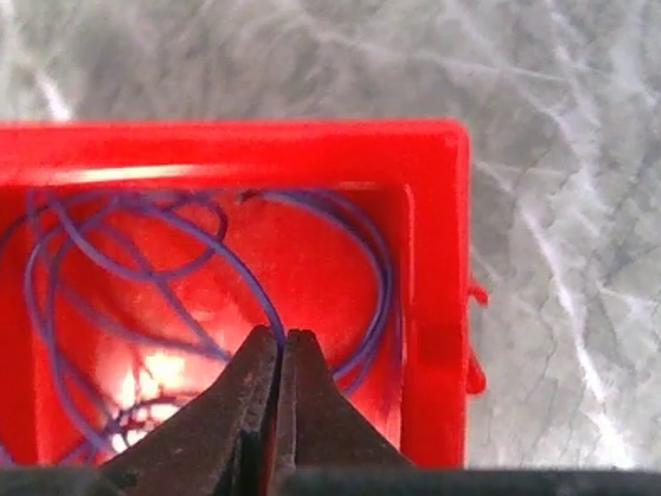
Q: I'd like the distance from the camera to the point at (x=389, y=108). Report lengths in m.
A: Maybe 0.186 m.
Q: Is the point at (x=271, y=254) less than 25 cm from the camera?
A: yes
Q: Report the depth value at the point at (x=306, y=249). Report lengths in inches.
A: Estimated at 7.4 in.
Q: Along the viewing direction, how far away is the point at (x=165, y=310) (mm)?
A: Close to 193 mm.
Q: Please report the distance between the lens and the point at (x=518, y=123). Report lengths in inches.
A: 7.2 in or so.
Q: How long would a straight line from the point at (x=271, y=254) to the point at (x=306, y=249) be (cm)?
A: It comes to 0.9 cm.
